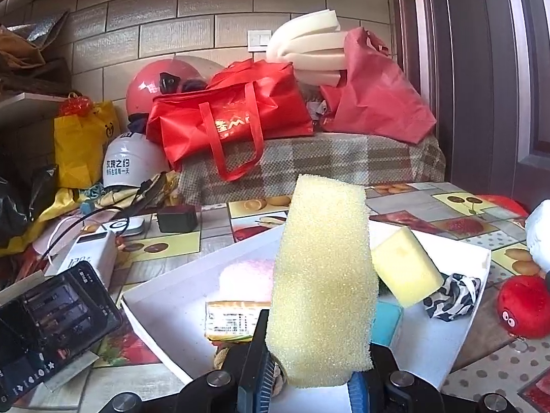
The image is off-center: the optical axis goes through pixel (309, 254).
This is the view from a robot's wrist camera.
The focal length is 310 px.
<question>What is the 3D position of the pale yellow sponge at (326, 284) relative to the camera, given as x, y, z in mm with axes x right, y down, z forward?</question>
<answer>(5, 9, 76)</answer>
